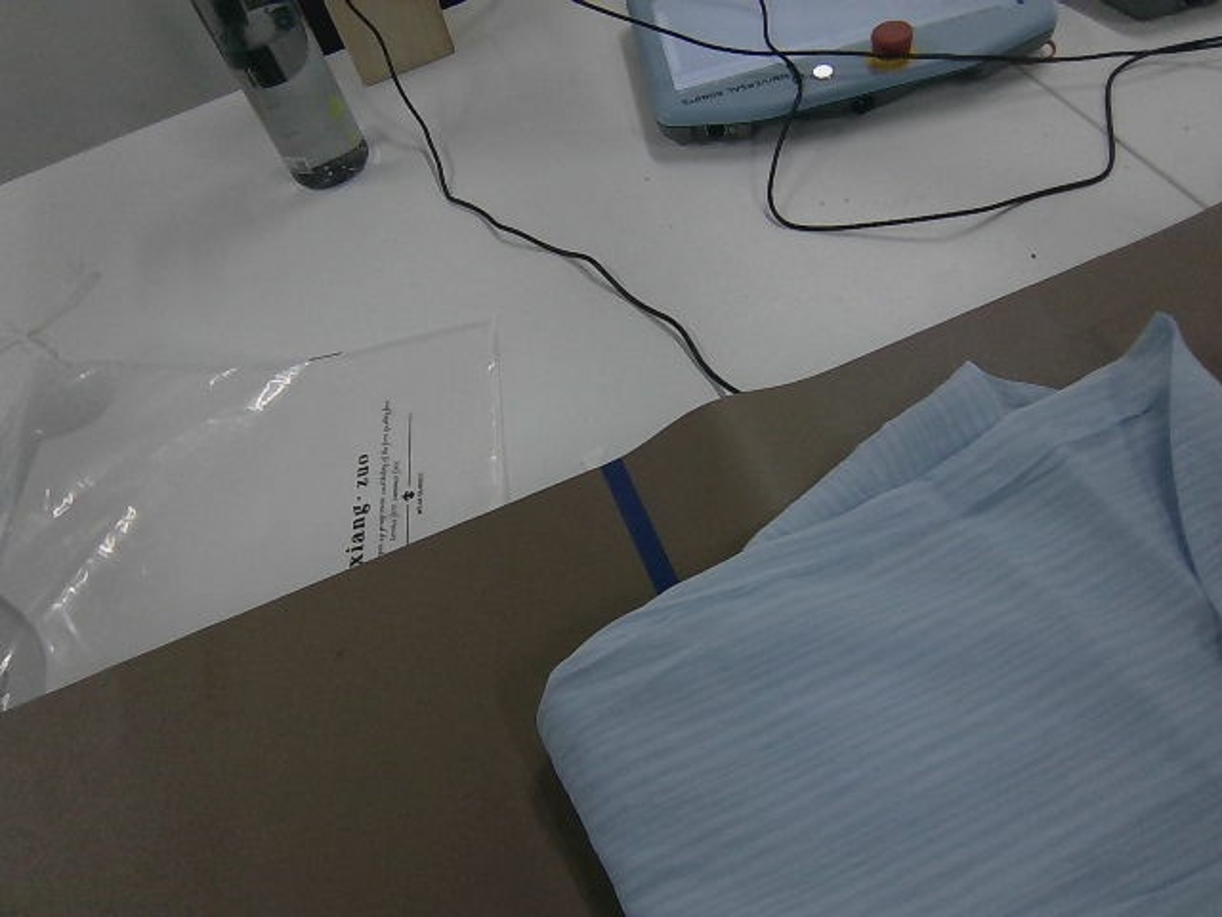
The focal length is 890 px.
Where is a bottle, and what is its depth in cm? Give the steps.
Location: (264, 42)
Endpoints: (251, 100), (323, 60)
Apparent size = √((323 - 251)² + (100 - 60)²) = 82 px
Actual size ≈ 6.3 cm
Distance from the camera = focal length × actual size / apparent size = 890 × 6.3 / 82 = 68.4 cm
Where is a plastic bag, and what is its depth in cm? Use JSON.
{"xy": [176, 497], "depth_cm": 55.2}
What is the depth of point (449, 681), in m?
0.348
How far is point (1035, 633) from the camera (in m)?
0.304
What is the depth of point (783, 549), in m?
0.326
